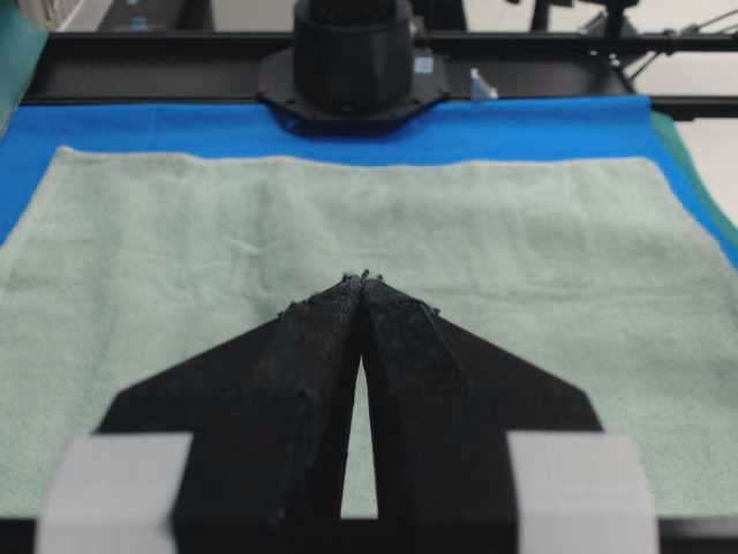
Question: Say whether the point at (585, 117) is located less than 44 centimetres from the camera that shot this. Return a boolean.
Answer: False

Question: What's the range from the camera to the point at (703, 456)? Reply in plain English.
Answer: 9 centimetres or so.

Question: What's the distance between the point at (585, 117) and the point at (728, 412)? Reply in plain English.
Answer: ~61 centimetres

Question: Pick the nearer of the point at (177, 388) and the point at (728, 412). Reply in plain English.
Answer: Should be the point at (728, 412).

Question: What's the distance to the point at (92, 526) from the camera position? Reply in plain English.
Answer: 9 centimetres, roughly.

